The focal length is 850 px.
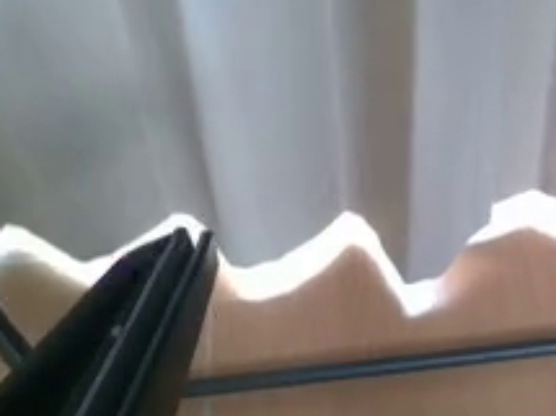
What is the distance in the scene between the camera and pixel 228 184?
890 millimetres

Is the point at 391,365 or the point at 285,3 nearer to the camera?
the point at 285,3

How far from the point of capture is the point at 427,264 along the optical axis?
0.928 metres

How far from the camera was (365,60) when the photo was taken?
0.779 meters

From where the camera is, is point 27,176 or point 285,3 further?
point 27,176

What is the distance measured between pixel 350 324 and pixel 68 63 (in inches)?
15.63

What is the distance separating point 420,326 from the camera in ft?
3.114

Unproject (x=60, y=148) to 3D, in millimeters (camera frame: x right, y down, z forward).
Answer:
(-208, -57, 907)

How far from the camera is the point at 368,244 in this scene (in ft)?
3.353

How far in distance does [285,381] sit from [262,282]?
5.52 inches

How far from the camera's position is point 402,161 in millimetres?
806

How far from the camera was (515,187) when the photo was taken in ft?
3.197

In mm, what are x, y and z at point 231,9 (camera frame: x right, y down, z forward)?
(-33, -163, 736)

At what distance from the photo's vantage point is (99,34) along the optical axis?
0.810m

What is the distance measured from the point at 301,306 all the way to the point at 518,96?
0.347 m

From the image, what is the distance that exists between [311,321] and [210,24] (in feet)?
1.242

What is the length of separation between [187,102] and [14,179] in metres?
0.253

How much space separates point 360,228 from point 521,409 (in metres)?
0.290

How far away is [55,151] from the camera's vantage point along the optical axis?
0.909m

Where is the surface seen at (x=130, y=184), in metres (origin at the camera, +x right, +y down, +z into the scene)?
(-0.152, -0.023, 0.967)
